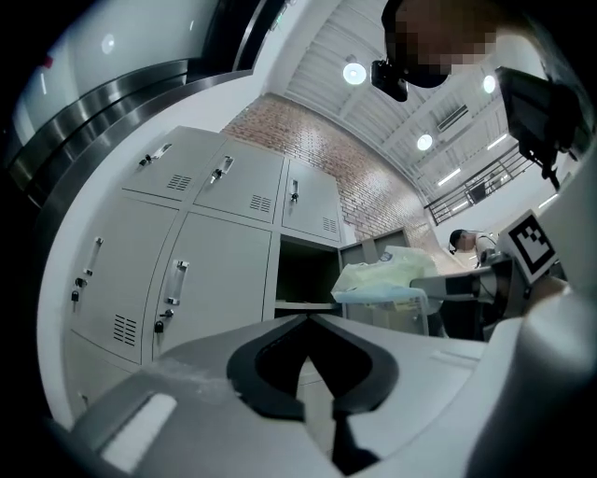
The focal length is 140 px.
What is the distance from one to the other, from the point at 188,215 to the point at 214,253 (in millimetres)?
143

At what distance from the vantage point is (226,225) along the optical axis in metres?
0.384

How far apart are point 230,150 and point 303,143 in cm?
146.1

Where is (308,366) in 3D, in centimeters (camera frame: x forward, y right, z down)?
(37.5, 2.4, 41.5)

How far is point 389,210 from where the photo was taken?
1891 mm

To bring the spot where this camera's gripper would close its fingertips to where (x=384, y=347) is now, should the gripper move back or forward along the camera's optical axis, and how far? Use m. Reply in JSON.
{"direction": "back", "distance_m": 0.057}

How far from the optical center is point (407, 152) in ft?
11.167

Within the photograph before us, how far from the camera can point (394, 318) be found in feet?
1.092

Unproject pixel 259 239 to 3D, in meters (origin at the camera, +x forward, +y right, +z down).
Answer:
(0.415, -0.124, -0.005)

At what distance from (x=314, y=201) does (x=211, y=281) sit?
0.491 metres

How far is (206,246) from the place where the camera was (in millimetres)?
336

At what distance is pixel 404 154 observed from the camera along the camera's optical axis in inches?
136.45

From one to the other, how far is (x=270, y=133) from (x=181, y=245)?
1.713 m

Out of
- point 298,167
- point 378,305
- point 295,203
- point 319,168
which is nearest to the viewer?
point 378,305

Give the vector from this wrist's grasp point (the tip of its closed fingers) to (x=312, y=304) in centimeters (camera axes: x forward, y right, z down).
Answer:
(33.7, 2.9, 16.0)

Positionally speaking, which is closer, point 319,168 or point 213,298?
point 213,298

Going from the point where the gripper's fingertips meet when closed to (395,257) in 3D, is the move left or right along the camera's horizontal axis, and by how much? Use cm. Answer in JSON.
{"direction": "right", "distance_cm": 14.1}

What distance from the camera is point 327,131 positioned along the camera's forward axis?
225.6 centimetres

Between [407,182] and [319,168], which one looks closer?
[319,168]

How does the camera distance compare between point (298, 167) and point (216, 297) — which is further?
point (298, 167)

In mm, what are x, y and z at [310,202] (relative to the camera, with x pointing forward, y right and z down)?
(584, 39, -166)

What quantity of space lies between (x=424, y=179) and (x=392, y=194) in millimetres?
3487

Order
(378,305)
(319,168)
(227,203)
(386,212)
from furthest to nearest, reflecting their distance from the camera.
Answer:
1. (386,212)
2. (319,168)
3. (227,203)
4. (378,305)

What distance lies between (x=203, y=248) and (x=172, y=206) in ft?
0.569

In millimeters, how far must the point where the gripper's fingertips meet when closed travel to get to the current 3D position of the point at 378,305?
111

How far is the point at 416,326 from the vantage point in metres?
0.275

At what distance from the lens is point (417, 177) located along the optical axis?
3.883 meters
